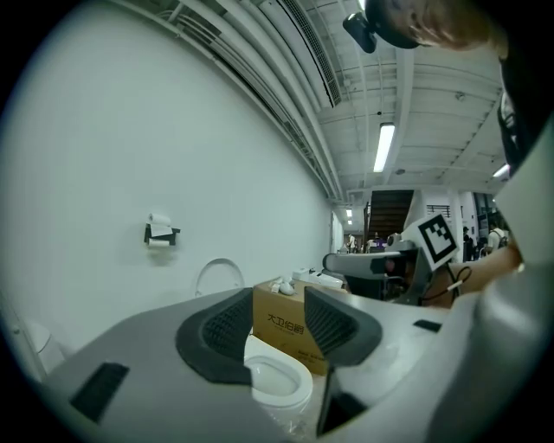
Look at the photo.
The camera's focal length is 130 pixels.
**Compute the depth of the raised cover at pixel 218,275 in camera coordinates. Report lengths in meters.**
It's roughly 0.68 m from the lens.

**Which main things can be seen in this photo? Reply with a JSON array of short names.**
["gripper jaws", "toilet", "cardboard box", "toilet paper", "wall-mounted holder", "white wall", "ceiling light", "ceiling pipes", "black-and-white square marker"]

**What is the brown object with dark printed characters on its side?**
A cardboard box

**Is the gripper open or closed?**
The gripper is open.

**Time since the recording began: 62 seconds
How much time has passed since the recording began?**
62 seconds have passed since the recording began.

